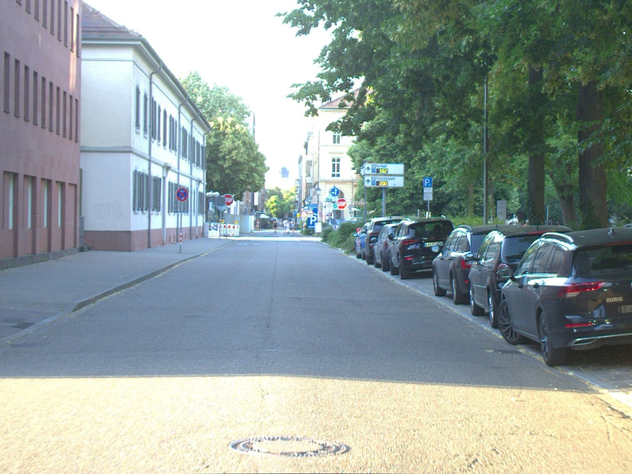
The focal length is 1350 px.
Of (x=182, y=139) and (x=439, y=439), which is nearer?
(x=439, y=439)

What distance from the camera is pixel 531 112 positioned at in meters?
37.8

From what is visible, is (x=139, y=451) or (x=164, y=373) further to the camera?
(x=164, y=373)

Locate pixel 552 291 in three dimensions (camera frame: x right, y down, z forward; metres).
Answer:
(2.55, 0.59, 14.66)

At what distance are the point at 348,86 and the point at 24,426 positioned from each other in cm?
2596

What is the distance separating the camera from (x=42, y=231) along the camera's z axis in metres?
39.2

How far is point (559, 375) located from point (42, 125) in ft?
86.7

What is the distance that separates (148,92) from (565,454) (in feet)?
154

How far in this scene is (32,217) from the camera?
36.9 meters

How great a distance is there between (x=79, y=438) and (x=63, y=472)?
3.70 ft

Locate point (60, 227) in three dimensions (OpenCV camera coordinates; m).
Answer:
(-8.05, -0.29, 42.53)

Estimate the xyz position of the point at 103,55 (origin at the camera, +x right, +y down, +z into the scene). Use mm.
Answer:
(-8401, -7128, 53327)

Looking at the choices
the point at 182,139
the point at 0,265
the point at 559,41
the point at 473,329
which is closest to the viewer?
the point at 559,41

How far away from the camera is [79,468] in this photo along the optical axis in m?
8.05

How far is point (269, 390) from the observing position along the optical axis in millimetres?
11645

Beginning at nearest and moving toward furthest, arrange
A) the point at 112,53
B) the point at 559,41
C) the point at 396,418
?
the point at 396,418, the point at 559,41, the point at 112,53

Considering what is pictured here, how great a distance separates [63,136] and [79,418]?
109 feet

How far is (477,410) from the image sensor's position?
440 inches

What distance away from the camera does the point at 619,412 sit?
11.5 meters

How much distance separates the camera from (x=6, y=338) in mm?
17232

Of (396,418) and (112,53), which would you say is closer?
(396,418)

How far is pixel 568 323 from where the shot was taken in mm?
14613

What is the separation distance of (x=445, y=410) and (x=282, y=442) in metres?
2.41
